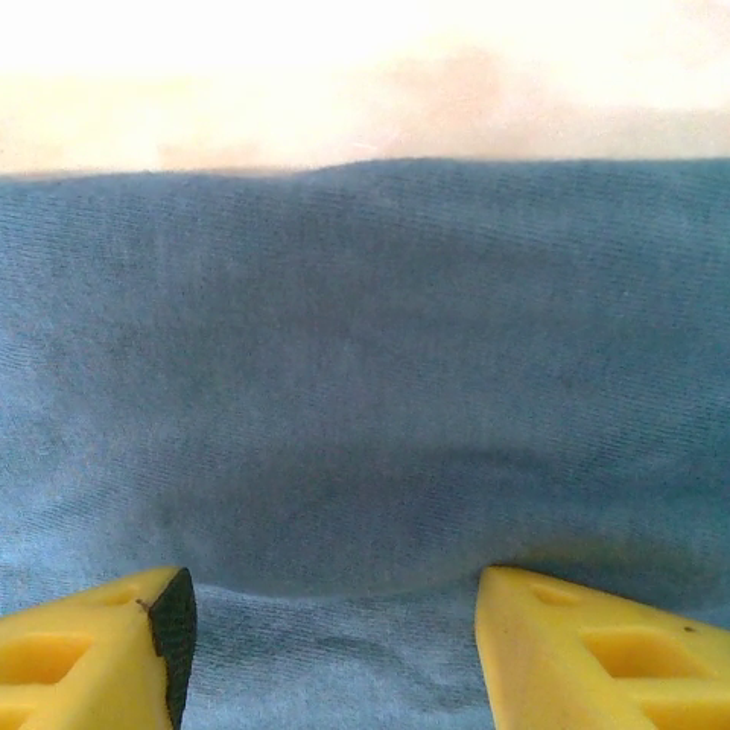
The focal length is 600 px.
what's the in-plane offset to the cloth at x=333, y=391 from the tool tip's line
0.0cm left, 3.0cm up
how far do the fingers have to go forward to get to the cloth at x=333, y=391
~1.2cm
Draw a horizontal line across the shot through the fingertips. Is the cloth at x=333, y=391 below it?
no
